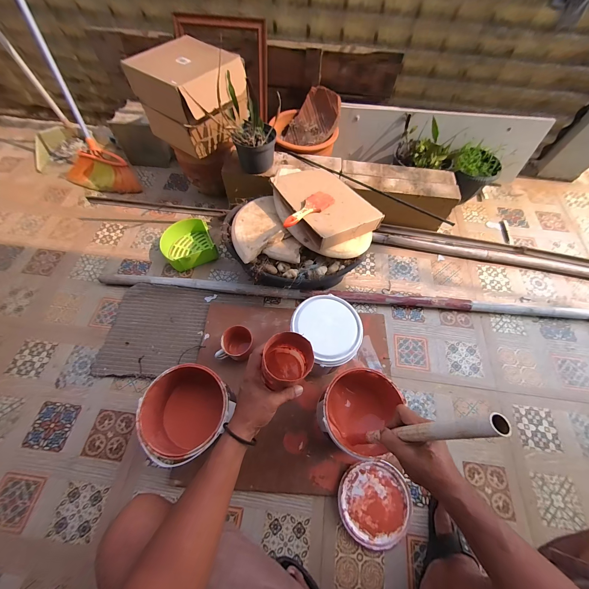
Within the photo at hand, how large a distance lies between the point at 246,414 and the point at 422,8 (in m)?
1.298

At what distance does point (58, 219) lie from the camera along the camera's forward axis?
3.298 feet

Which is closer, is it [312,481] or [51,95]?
[312,481]

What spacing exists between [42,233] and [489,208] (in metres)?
1.866

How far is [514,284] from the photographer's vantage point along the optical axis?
91.7cm

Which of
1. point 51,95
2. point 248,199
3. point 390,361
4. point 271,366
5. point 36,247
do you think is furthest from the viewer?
point 51,95

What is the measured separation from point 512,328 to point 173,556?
105.6 cm

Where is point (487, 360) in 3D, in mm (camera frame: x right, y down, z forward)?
(613, 209, 787)

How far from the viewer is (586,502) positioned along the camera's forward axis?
0.624m

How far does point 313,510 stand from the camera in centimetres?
60.2

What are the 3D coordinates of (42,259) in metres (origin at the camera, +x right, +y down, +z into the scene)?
(-0.939, -0.129, 0.922)

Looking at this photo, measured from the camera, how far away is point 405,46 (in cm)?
88.8

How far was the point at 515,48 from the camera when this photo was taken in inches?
33.36

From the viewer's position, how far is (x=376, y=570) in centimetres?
55.9

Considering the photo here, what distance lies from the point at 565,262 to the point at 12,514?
6.079 feet

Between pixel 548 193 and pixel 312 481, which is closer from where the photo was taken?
pixel 312 481

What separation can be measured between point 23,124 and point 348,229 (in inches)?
73.13

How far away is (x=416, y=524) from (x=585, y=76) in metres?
1.560

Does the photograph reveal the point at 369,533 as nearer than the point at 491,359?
Yes

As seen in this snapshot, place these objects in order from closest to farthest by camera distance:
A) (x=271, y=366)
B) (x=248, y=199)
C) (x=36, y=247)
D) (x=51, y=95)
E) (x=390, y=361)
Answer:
(x=271, y=366) < (x=390, y=361) < (x=248, y=199) < (x=36, y=247) < (x=51, y=95)

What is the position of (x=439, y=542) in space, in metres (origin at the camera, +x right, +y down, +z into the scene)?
(0.340, 0.580, 0.580)

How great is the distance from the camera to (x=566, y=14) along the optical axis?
775mm

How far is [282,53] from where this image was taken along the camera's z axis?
0.910 m
